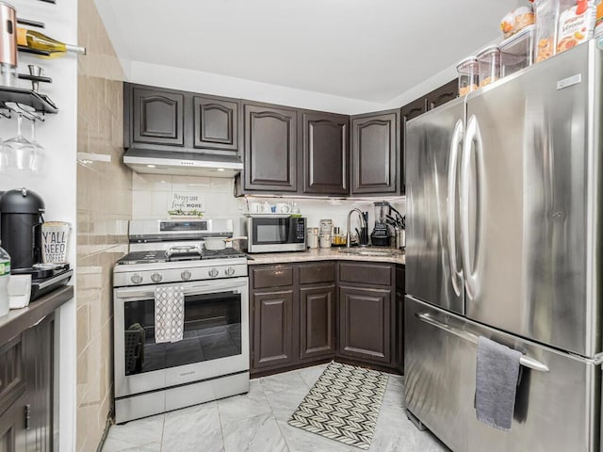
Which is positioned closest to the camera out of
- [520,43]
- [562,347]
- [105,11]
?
[562,347]

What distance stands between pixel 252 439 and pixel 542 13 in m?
2.47

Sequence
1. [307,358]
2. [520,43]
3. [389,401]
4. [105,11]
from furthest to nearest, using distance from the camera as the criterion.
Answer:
1. [307,358]
2. [389,401]
3. [105,11]
4. [520,43]

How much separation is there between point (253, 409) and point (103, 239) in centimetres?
140

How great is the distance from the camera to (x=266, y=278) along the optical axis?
229cm

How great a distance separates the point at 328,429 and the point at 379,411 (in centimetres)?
38

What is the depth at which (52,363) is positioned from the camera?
3.78ft

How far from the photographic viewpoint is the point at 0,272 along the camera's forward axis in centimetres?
80

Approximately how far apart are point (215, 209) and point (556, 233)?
94.5 inches

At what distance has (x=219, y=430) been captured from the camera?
177 cm

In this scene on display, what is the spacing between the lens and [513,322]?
3.94 feet

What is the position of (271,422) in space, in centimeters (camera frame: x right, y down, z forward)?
(-18, 120, 184)

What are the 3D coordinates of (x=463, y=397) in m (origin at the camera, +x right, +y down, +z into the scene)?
(0.77, 0.82, 1.44)

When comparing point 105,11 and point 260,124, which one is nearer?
point 105,11

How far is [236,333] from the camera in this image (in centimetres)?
212

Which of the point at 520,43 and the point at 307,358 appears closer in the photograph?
the point at 520,43

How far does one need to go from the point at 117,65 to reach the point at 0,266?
68.3 inches

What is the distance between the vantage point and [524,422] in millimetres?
1172

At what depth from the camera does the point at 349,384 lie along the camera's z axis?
224 cm

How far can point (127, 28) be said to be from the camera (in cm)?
211

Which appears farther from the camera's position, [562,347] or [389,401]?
[389,401]

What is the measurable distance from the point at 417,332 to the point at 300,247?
4.07 ft

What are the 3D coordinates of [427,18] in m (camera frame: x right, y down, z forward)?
(0.82, -1.35, 1.96)
